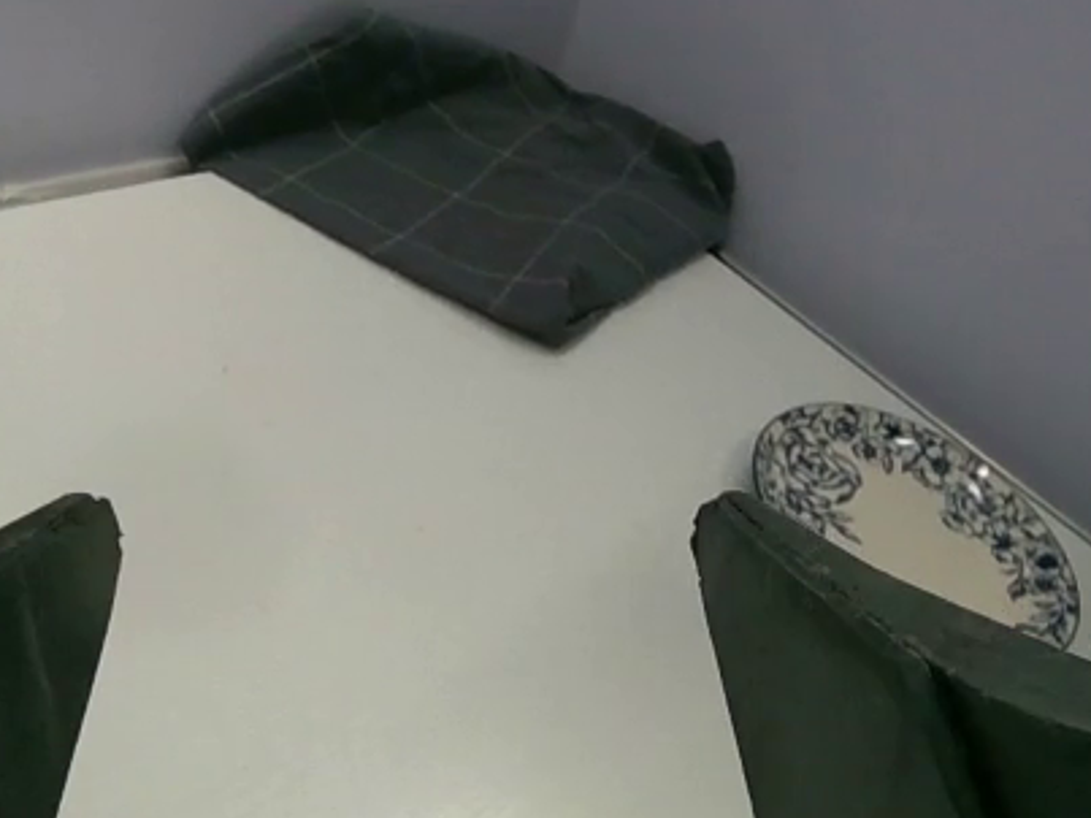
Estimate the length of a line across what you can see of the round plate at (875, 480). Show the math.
Real size ≈ 21.3 cm
Edges: (761, 433), (1074, 575)
Apparent size = √((1074 - 761)² + (575 - 433)²) = 344 px
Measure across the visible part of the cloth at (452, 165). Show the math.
Real size ≈ 36.2 cm
Edges: (247, 76), (679, 264)
Apparent size = √((679 - 247)² + (264 - 76)²) = 471 px
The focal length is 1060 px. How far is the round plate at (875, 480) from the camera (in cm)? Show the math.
Distance = focal length × real size / apparent size = 1060 × 21.3 / 344 = 65.6 cm
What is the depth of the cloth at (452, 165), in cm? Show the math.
Distance = focal length × real size / apparent size = 1060 × 36.2 / 471 = 81.5 cm
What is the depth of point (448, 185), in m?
0.847
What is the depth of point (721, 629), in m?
0.138
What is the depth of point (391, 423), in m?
0.627
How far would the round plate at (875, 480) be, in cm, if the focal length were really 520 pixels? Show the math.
Distance = focal length × real size / apparent size = 520 × 21.3 / 344 = 32.2 cm
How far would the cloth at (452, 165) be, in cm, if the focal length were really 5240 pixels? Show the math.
Distance = focal length × real size / apparent size = 5240 × 36.2 / 471 = 402.7 cm
